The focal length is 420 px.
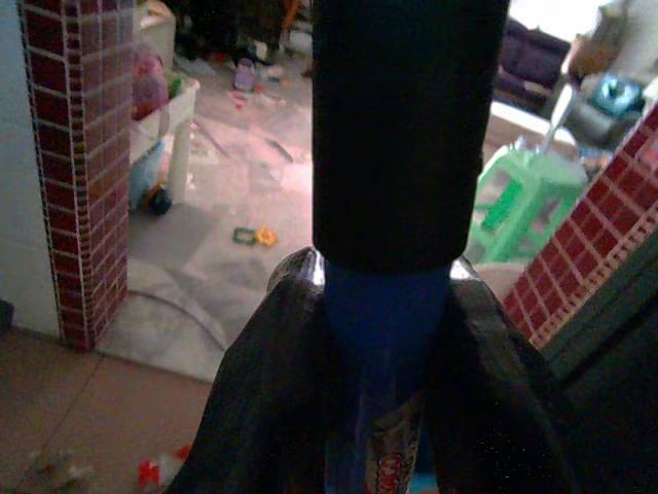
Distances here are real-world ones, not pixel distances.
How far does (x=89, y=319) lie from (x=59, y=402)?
0.525 feet

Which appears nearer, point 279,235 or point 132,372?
point 132,372

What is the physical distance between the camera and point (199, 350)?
971 mm

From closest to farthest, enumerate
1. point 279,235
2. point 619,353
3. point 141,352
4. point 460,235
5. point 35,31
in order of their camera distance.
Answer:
1. point 460,235
2. point 35,31
3. point 619,353
4. point 141,352
5. point 279,235

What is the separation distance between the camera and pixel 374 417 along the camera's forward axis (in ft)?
0.243

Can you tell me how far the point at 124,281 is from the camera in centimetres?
97.4

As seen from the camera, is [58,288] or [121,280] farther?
[121,280]

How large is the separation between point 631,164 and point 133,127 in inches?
37.63

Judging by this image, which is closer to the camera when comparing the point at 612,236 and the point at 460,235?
the point at 460,235

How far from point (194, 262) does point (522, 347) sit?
119.4 cm

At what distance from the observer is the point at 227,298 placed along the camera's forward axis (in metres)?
1.114

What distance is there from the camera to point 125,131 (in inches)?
29.06

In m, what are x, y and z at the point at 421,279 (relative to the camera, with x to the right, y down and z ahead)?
(0.013, 0.006, 0.062)

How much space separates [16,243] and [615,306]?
1.044m

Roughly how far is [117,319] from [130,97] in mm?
518

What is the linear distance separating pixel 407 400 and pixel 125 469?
2.823 ft

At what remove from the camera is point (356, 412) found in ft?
0.244

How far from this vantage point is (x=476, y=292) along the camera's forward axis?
72 millimetres

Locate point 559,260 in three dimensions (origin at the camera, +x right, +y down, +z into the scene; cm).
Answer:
(45.7, 4.4, 84.0)

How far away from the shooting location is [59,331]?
0.876 m

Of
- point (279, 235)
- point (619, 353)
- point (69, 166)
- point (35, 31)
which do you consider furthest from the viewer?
point (279, 235)

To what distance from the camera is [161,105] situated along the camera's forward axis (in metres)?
0.977

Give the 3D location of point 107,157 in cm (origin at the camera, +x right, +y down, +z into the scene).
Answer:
(-37.0, -13.4, 69.8)
